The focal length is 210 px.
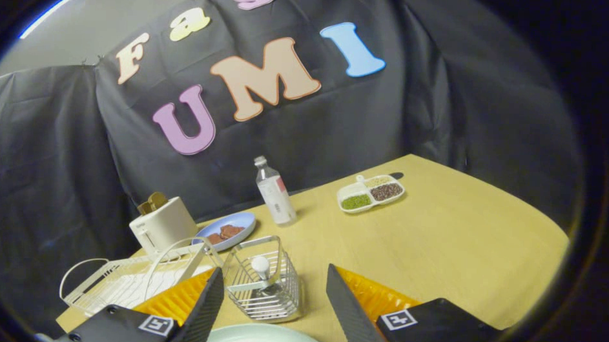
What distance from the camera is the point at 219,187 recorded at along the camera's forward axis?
854 mm

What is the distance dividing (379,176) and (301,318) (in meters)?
0.447

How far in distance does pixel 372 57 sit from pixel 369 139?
1.220ft

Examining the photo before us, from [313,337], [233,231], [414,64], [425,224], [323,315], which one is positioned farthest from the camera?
[414,64]

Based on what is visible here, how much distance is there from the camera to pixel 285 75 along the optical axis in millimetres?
715

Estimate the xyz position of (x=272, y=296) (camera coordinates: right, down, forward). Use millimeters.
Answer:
(-31, 158, 192)

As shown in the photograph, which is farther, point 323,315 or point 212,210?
point 212,210

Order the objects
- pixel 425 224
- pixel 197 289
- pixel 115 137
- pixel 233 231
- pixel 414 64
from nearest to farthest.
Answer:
1. pixel 197 289
2. pixel 425 224
3. pixel 233 231
4. pixel 414 64
5. pixel 115 137

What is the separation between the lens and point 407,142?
2.305 feet

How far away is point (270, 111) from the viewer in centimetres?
75.8

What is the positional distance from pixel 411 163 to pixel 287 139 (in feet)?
1.461

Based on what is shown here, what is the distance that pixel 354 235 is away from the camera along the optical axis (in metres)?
0.356

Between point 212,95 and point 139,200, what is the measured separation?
692 millimetres

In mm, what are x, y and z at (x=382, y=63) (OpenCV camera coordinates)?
(304, -463, 656)

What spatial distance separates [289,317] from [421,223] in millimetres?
268

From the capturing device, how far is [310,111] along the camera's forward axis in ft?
2.436

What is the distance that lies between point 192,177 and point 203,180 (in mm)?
52

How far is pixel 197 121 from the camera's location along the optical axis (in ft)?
2.543

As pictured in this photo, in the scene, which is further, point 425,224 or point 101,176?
point 101,176

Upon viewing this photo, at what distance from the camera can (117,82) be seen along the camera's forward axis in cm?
69.3

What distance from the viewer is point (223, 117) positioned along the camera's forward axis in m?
0.769

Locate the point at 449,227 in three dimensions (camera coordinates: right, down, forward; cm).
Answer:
(24.0, 9.6, 27.4)

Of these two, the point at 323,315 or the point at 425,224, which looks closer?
the point at 323,315
